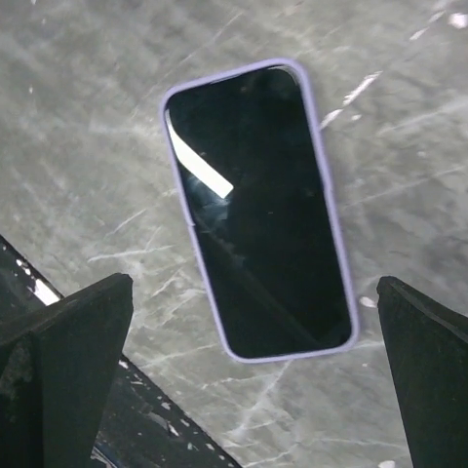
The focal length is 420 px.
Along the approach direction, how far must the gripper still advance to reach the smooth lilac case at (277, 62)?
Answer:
0.108 metres
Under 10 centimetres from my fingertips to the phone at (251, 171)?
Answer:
yep
